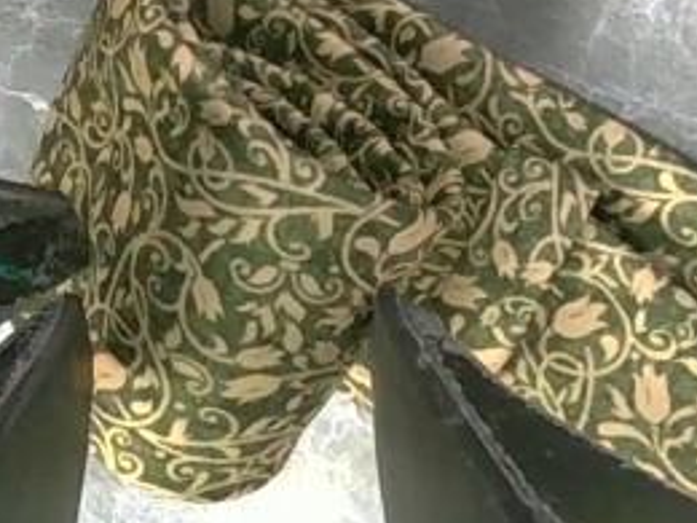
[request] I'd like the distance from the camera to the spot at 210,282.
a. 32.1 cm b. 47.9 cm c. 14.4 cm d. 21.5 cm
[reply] c. 14.4 cm
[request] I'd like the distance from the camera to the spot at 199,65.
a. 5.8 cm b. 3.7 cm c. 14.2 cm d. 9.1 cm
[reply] c. 14.2 cm
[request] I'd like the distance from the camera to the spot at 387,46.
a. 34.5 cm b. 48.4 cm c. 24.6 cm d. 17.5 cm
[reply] d. 17.5 cm
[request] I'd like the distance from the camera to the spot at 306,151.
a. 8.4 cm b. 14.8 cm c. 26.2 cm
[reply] b. 14.8 cm
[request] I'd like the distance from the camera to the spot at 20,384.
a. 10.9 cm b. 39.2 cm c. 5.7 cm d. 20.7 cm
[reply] a. 10.9 cm
